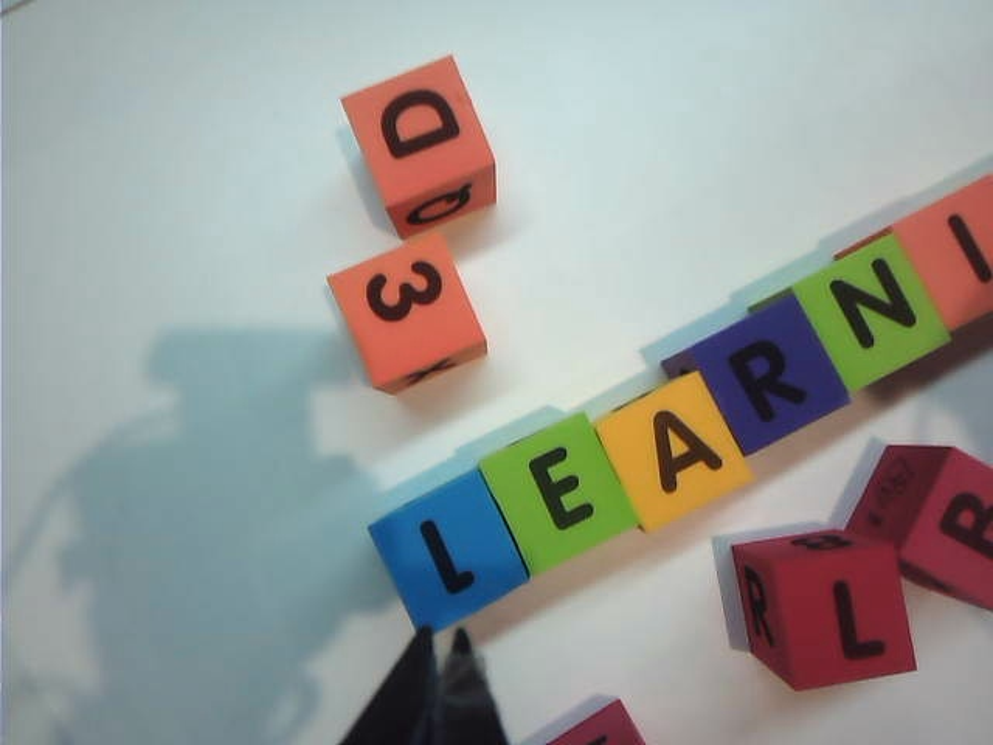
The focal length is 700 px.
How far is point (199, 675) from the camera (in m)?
0.33
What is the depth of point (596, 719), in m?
0.32
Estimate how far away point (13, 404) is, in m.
0.33
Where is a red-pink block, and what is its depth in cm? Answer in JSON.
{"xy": [925, 503], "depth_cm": 28.7}
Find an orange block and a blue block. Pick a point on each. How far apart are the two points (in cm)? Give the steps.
Orange block: pixel (405, 306), depth ~ 28.9 cm
Blue block: pixel (446, 547), depth ~ 28.2 cm
Difference in the image plane ~ 9.9 cm
Depth difference = 28.9 - 28.2 = 0.7 cm
Straight-line distance = sqrt(difference in the image plane**2 + depth difference**2) = sqrt(9.9**2 + 0.7**2) = 9.9 cm
